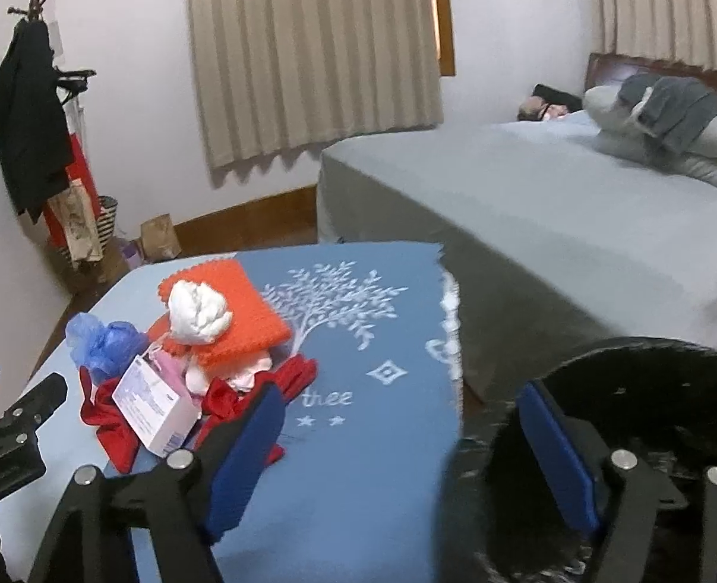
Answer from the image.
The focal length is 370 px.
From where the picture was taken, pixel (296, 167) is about 2.19 m away.
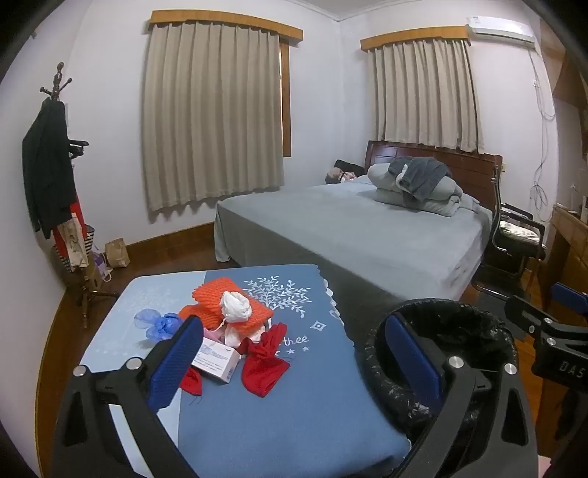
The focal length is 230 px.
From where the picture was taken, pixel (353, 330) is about 0.82 m away.
